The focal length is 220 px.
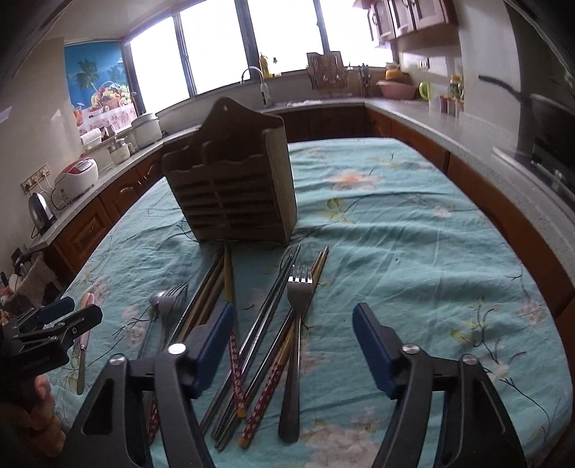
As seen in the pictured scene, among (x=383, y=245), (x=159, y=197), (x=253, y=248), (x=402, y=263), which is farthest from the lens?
(x=159, y=197)

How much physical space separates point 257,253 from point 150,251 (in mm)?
199

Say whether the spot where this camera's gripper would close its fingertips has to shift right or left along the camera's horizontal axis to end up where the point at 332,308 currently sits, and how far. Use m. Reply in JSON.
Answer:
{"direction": "right", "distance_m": 0.036}

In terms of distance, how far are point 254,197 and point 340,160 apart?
0.292m

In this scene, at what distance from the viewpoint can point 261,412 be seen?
0.129 meters

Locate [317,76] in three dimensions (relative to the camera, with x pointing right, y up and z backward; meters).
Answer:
(0.183, 1.241, -1.265)

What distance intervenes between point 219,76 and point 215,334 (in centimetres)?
227.6

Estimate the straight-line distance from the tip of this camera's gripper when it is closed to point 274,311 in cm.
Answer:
7.8

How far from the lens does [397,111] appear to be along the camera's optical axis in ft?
2.348

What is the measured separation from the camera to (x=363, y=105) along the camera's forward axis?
42.88 inches

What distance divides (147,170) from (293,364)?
4.972ft

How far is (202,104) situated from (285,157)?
1983mm

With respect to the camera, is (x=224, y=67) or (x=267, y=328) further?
(x=224, y=67)

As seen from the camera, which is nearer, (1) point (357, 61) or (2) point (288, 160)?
(2) point (288, 160)

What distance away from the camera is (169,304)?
8.66 inches

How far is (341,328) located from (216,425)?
0.132 meters

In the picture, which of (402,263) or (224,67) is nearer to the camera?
(402,263)

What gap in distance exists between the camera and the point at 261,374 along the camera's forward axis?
0.153 metres

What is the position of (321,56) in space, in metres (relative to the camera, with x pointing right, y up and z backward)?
(0.211, 1.379, -1.159)

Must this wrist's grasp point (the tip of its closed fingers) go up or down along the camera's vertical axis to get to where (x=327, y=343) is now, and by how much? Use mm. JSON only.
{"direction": "down", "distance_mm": 43}

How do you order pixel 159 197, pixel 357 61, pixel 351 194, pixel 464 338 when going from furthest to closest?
1. pixel 357 61
2. pixel 159 197
3. pixel 351 194
4. pixel 464 338

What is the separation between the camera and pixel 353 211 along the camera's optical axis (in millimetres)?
299

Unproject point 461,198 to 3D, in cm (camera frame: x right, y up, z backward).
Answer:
(28.3, 8.0, -28.4)

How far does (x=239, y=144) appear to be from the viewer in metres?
0.249

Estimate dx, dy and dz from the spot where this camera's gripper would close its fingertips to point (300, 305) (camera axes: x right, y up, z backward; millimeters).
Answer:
(6, -16, -64)

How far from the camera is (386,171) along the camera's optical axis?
38.3 cm

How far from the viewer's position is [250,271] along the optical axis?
0.247m
